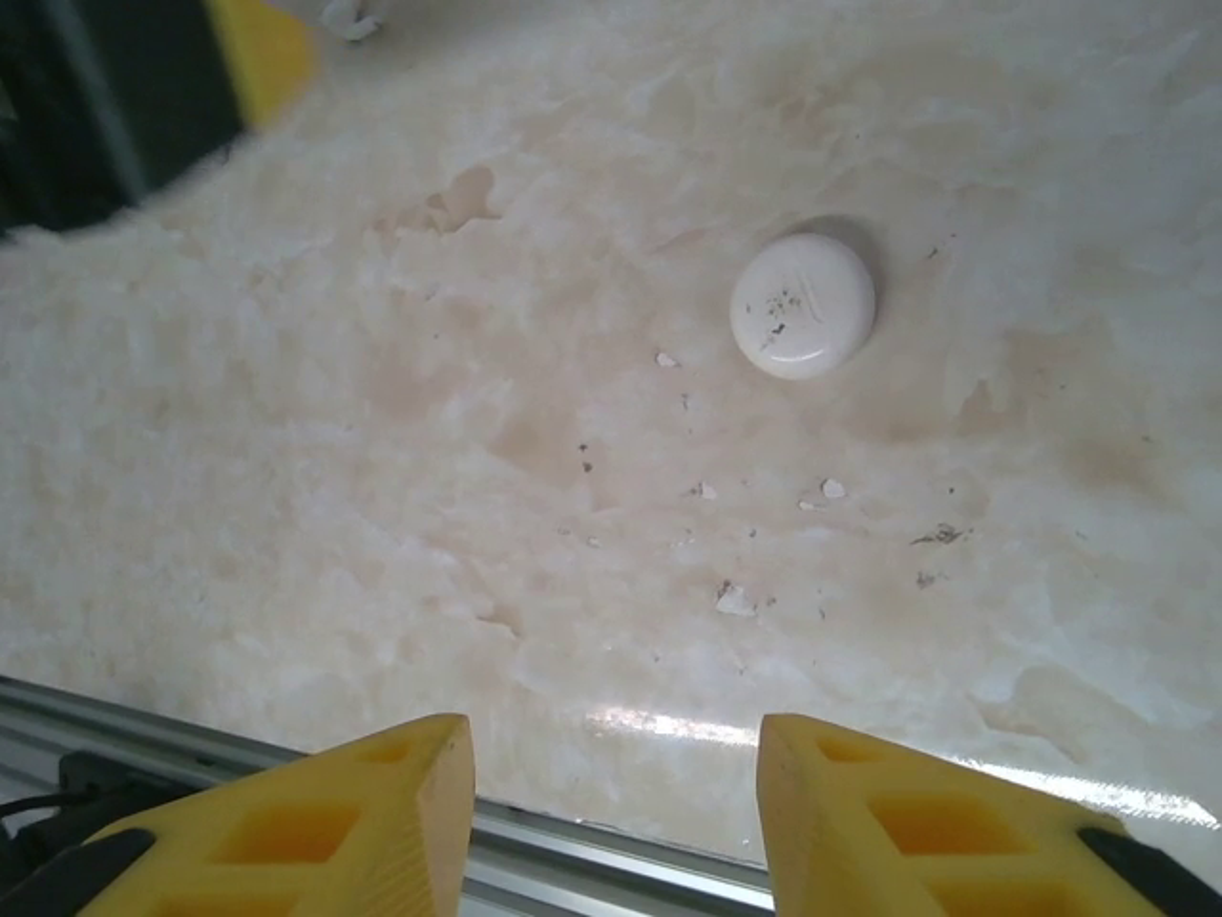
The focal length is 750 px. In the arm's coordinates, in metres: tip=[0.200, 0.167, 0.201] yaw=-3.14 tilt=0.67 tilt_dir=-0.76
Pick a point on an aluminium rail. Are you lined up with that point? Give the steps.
Aluminium rail: at (573, 860)
Where the gripper would land, going straight down: (889, 565)
Error right in the image: about -0.132 m
Error up in the image: about -0.140 m
Image right, in the arm's axes = (cos(yaw), sin(yaw)) = (cos(-3.14), sin(-3.14)) = (-1.000, -0.002)
Image up, in the arm's axes = (-sin(yaw), cos(yaw)) = (0.002, -1.000)
Move = error right * image right + error up * image up = -0.132 * (-1.000, -0.002) + (-0.140) * (0.002, -1.000) = (0.132, 0.140) m
Target = tip + move = (0.200, 0.167) + (0.132, 0.140) = (0.332, 0.307) m
Distance to move = sqrt(0.132^2 + 0.140^2) = 0.192 m
Lined up (within 0.02 m)? 0.192 >= 0.02, so no
